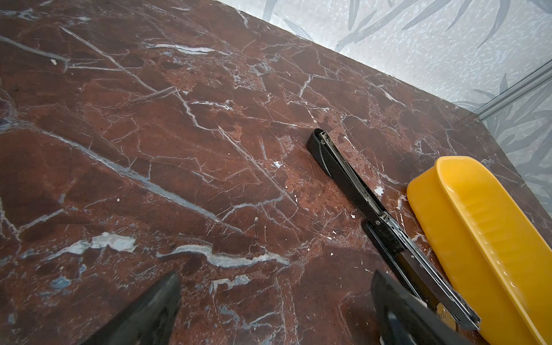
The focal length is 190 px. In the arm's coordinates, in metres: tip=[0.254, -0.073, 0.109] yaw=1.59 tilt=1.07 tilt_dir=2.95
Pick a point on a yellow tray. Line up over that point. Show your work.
Yellow tray: at (463, 222)
Spot straight below the gripper: (233, 293)
Error right in the picture ≈ 0.267 m
Error up in the picture ≈ 0.069 m
Picture right, in the arm's axes = (cos(yaw), sin(yaw)) = (cos(1.59), sin(1.59)) = (-0.019, 1.000)
Picture up, in the arm's axes = (-sin(yaw), cos(yaw)) = (-1.000, -0.019)
Move = error right × picture right + error up × picture up = 0.267 × (-0.019, 1.000) + 0.069 × (-1.000, -0.019) = (-0.074, 0.266) m
Target = tip + move = (0.254, -0.073) + (-0.074, 0.266) = (0.180, 0.193) m
Length of the move = √((-0.074)² + 0.266²) = 0.276 m
Lined up already (within 0.02 m)? 0.276 ≥ 0.02, so no
